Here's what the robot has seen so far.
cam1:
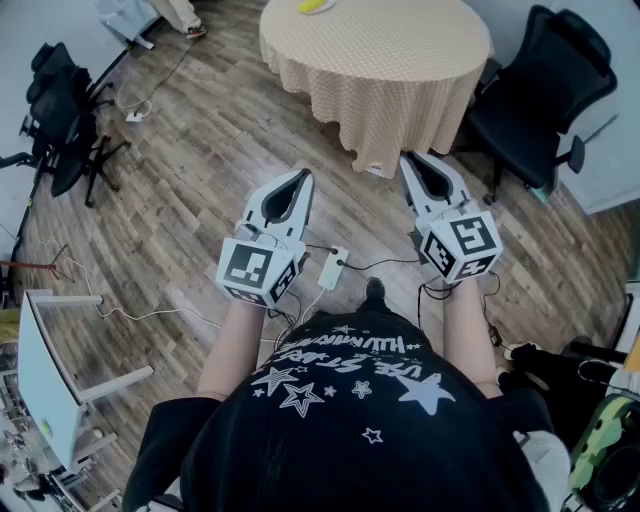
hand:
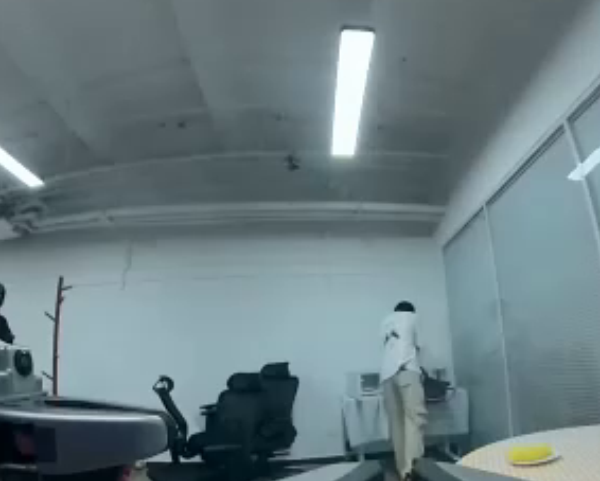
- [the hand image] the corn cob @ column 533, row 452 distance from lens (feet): 2.1
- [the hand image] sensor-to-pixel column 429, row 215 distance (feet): 11.3
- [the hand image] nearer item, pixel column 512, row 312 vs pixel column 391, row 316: pixel column 512, row 312
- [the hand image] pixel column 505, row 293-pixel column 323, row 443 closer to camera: pixel column 505, row 293
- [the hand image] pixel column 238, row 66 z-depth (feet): 10.2
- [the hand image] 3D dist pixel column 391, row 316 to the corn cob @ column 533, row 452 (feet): 6.9
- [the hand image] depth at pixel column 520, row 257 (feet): 6.2
